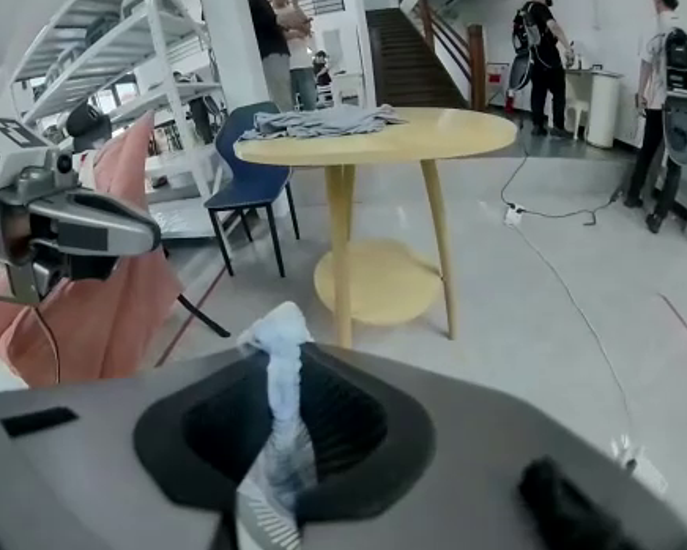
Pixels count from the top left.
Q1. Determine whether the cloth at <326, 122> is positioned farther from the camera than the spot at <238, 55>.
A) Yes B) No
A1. B) No

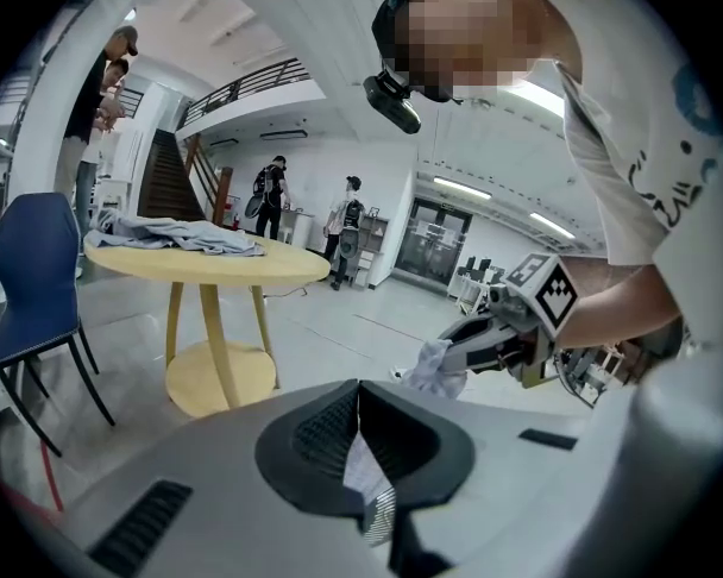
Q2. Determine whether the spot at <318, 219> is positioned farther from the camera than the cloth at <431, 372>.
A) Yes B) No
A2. A) Yes

